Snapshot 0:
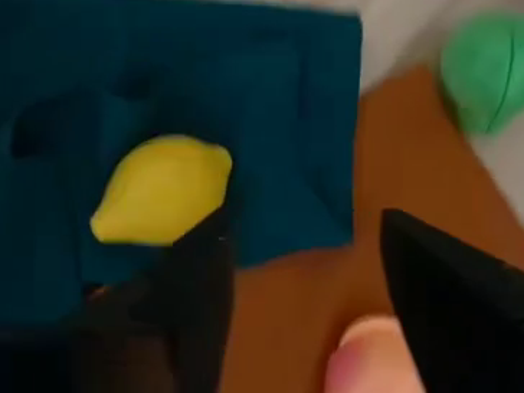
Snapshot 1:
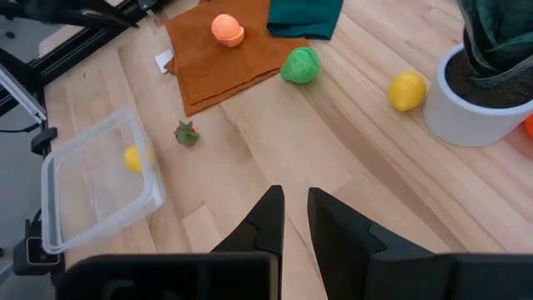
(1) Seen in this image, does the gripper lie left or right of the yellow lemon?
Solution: Left
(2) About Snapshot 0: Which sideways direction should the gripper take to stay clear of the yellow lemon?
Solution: Right
